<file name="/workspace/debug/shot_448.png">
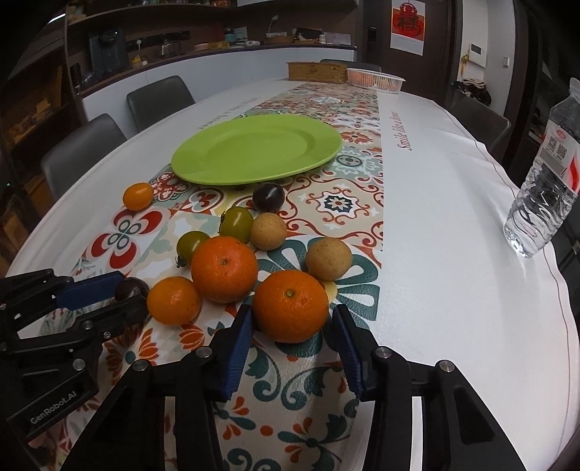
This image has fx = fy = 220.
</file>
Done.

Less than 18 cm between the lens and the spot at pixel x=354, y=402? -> Yes.
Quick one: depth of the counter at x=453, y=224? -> Approx. 18.5 cm.
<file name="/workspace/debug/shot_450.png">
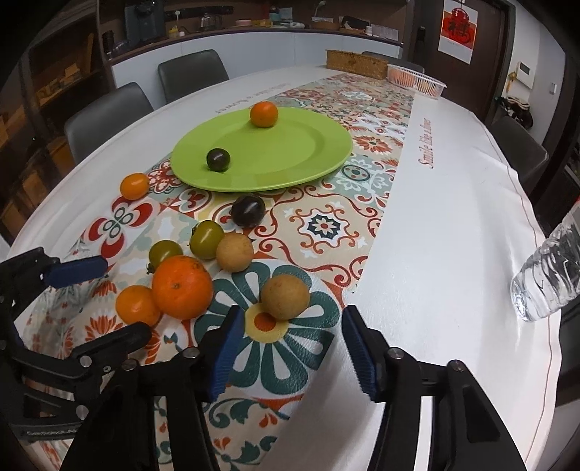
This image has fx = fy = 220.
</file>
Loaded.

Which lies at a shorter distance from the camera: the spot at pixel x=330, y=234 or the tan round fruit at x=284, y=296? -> The tan round fruit at x=284, y=296.
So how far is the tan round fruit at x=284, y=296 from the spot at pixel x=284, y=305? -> Approx. 0.5 cm.
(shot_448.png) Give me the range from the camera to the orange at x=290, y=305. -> Approx. 10.3 cm.
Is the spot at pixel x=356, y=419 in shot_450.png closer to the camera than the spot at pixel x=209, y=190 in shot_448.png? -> Yes.
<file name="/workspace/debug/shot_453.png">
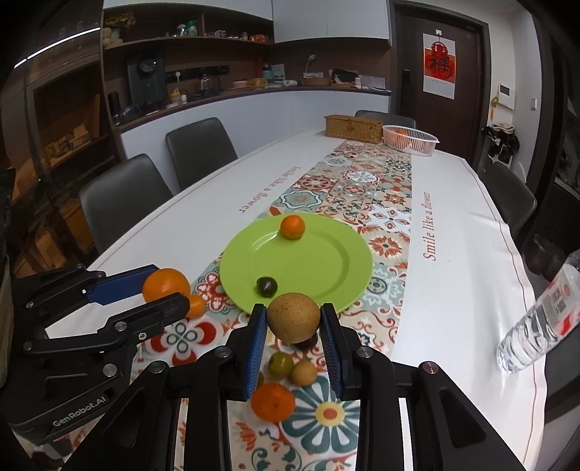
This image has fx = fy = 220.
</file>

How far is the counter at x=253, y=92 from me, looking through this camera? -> Approx. 133.0 cm.
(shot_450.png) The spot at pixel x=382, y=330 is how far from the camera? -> Approx. 13.5 cm.
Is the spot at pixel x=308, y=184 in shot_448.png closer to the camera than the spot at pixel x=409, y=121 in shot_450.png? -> Yes.
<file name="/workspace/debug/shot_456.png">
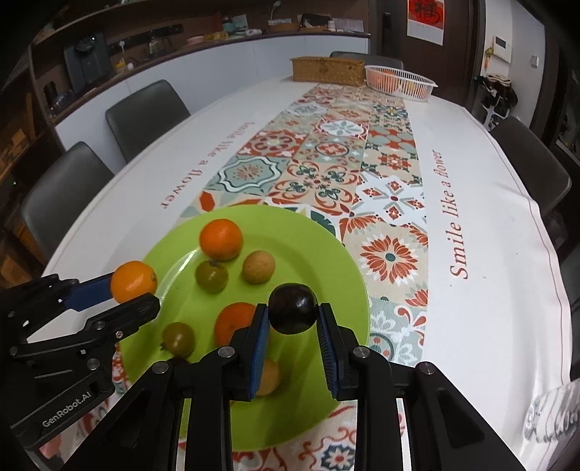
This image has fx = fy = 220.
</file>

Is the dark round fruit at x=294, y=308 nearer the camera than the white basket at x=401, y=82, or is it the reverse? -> The dark round fruit.
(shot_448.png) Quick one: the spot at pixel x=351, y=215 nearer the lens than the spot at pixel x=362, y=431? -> No.
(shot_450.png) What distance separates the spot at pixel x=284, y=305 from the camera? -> Approx. 12.4 cm.
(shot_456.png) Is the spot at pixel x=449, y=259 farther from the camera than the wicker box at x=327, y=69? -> No.
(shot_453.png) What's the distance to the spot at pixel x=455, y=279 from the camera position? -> Approx. 29.2 cm.
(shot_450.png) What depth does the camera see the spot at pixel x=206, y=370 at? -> Approx. 6.9 cm.
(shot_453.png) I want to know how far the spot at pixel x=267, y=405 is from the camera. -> Approx. 16.3 cm.
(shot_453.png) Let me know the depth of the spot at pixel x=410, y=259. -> Approx. 33.4 cm.
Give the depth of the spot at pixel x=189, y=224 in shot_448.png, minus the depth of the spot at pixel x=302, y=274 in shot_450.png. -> 3.0 cm.
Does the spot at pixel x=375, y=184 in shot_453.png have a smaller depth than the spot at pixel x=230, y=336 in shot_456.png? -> No.
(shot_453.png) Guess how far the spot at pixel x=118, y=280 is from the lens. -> Approx. 11.6 cm.
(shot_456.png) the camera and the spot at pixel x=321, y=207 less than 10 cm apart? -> No.
